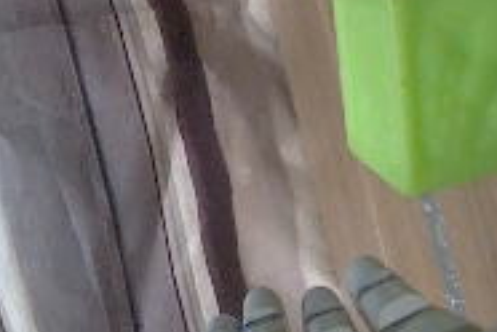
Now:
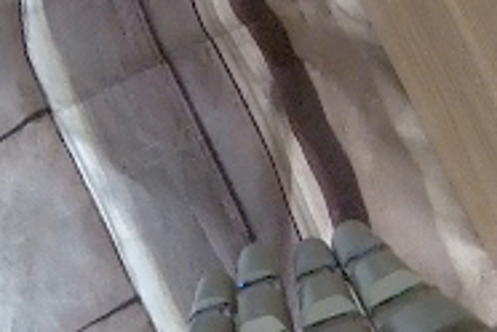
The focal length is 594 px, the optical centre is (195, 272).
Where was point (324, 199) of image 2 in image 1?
[196, 204]
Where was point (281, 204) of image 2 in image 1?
[153, 198]
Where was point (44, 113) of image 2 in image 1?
out of view
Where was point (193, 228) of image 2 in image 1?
[55, 200]
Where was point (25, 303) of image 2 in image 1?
out of view
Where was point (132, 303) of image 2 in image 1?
out of view
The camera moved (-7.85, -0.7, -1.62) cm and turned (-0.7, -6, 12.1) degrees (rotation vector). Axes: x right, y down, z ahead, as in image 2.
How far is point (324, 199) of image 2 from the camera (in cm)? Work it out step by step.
Same point in image 1: (196, 204)
Lens distortion: small, but non-square pixels can throw off triangulation
Estimated depth ≈ 56.9 cm
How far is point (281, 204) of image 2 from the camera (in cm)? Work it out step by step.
Same point in image 1: (153, 198)
Lens distortion: small, but non-square pixels can throw off triangulation
Estimated depth ≈ 57.7 cm
